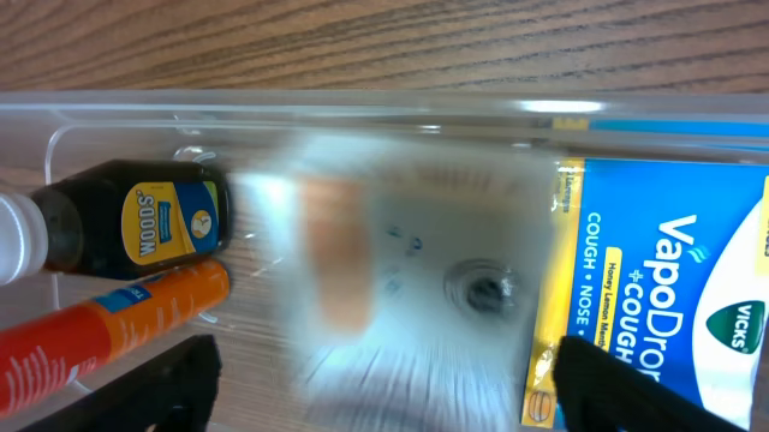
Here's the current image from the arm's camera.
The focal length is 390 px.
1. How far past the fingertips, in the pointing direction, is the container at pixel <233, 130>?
14.3 cm
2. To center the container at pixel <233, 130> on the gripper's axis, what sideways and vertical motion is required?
Left by 8.2 cm, up by 2.4 cm
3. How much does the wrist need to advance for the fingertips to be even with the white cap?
3.7 cm
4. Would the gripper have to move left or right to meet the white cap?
Left
